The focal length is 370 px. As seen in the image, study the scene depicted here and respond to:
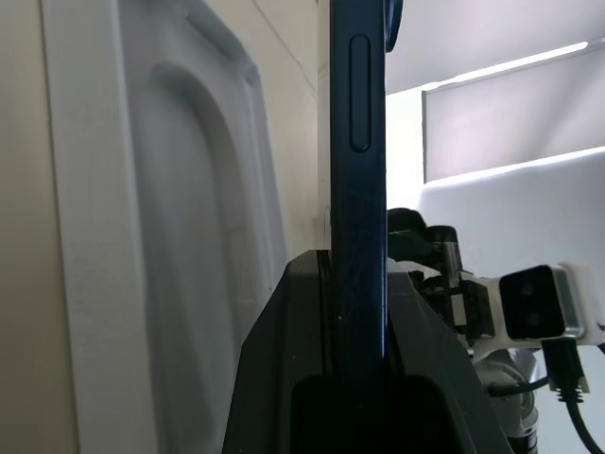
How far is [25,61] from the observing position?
0.319 ft

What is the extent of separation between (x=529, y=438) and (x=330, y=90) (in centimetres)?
38.9

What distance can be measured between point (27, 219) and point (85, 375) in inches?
1.68

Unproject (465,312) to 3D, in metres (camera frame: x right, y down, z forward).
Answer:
(0.101, 0.053, 0.232)

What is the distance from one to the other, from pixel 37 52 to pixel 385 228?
107 mm

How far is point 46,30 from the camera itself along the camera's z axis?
0.102 m

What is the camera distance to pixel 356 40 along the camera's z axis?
0.066m

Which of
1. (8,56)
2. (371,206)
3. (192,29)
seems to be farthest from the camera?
(192,29)

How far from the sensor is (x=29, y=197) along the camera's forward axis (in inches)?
3.68

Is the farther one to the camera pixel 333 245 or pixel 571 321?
pixel 571 321

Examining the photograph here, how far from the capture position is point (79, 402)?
0.314 ft

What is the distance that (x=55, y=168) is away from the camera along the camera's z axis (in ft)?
0.329

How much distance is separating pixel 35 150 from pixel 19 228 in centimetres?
2.2

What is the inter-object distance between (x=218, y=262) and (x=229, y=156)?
0.056 m

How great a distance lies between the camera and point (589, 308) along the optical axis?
20.1 centimetres

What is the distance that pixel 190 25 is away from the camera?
16.7 cm

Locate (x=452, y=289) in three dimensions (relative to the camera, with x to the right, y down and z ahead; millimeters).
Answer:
(94, 40, 237)

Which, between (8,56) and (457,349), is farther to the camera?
(8,56)

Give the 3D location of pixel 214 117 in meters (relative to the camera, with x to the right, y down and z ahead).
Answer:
(-0.043, -0.053, 0.179)

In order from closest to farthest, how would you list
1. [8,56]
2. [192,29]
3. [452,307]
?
[8,56], [192,29], [452,307]

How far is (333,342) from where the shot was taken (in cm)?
6.2

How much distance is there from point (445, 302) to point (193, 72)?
196 millimetres
